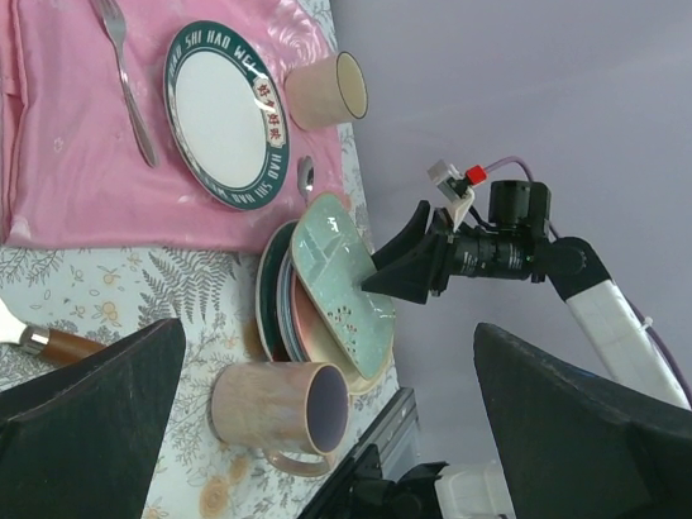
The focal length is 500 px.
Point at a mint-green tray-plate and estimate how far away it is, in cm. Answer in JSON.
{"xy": [332, 258], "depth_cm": 58.0}
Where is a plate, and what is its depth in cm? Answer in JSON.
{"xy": [222, 98], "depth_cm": 54.0}
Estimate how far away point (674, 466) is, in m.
0.06
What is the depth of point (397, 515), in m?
0.66
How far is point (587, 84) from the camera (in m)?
0.72
